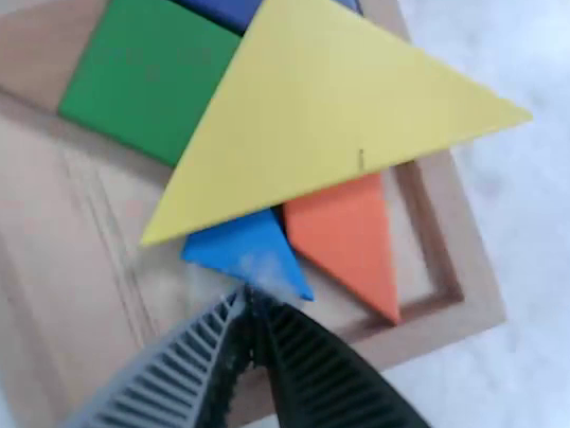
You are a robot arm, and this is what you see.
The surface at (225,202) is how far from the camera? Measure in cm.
Roughly 9.8 cm from the viewpoint.
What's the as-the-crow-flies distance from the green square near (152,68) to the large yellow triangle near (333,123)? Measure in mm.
About 41 mm.
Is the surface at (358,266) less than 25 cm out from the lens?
Yes.
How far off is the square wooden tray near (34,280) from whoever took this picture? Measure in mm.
I'd say 107 mm.
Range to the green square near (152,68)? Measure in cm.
I'd estimate 10.3 cm.
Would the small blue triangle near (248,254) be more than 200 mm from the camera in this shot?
No.
